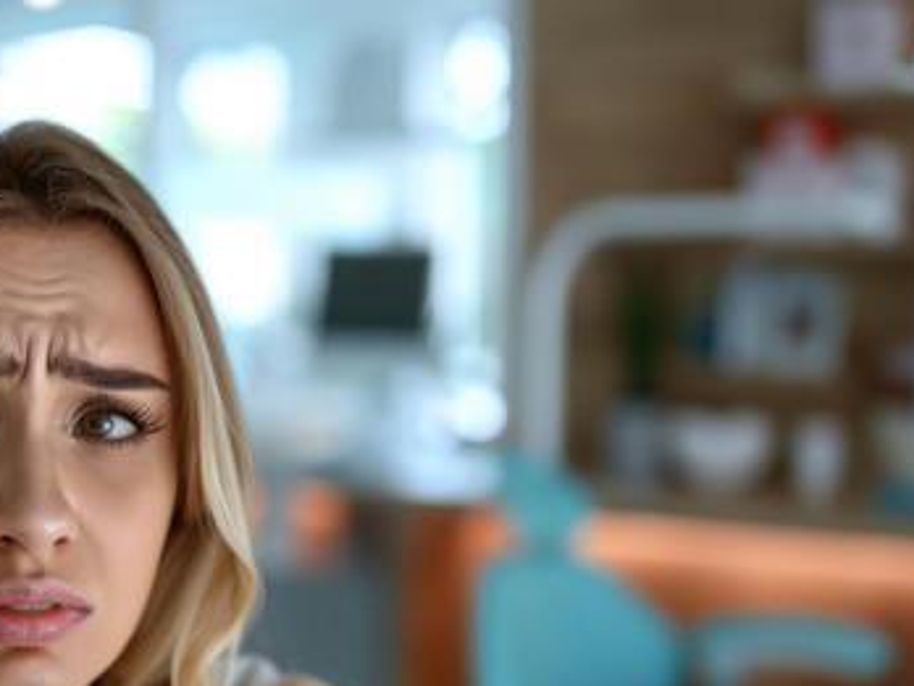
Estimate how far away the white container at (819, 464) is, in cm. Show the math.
Endpoints: (819, 413), (819, 505)
True span ≈ 20.8 cm
Apparent span = 505 − 413 = 92 px
Focal length ≈ 1340 px
Depth = focal length × true span ÷ apparent span = 1340 × 20.8 ÷ 92 = 303.0 cm
